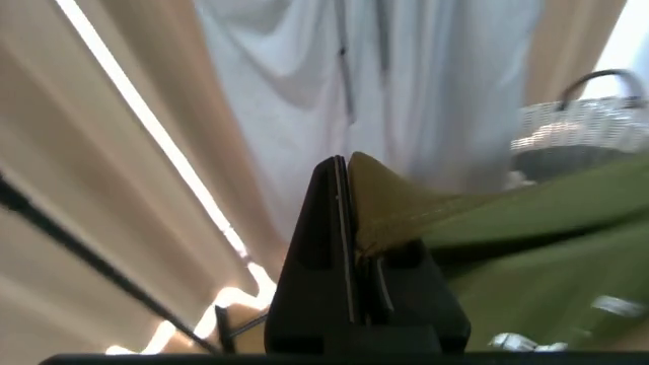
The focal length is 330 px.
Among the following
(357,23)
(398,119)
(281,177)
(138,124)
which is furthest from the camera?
(281,177)

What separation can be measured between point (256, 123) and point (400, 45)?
1.027 feet

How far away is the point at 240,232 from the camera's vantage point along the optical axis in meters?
0.890

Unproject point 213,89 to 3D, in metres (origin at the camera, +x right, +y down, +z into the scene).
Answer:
(-0.195, -0.177, 0.631)

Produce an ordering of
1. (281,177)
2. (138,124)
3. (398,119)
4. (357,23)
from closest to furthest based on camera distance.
(357,23) < (398,119) < (138,124) < (281,177)

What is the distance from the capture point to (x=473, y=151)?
1.484 feet

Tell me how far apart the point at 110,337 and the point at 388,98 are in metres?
1.000

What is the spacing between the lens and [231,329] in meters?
1.058

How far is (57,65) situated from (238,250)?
1.942 feet

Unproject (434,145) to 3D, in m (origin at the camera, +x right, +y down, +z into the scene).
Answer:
(0.177, -0.057, 0.500)

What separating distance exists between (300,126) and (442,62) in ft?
0.940

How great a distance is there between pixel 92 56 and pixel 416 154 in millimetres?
507

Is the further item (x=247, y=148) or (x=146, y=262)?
(x=146, y=262)

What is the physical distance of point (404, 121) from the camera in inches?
18.98

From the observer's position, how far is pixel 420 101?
17.74 inches

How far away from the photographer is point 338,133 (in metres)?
0.555

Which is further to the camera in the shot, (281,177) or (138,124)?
(281,177)

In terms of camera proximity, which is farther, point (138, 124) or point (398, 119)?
point (138, 124)

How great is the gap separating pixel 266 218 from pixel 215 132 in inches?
12.54

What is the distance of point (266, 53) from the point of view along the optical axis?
1.637 ft

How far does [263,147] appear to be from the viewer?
2.165 ft

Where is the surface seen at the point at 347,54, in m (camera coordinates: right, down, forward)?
(0.039, -0.167, 0.430)

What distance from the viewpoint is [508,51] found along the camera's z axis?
33.9 cm
